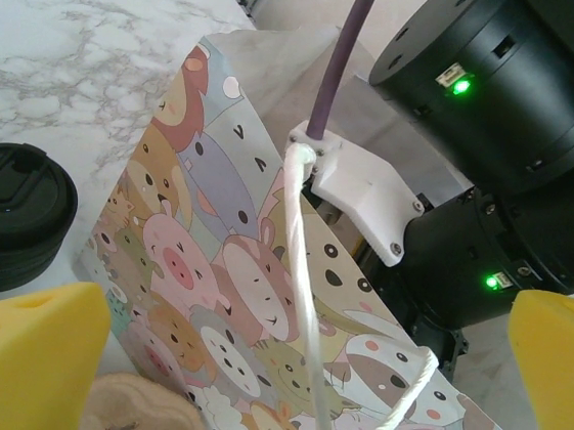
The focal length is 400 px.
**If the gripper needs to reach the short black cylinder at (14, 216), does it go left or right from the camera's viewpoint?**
left

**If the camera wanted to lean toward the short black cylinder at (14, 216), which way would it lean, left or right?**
left

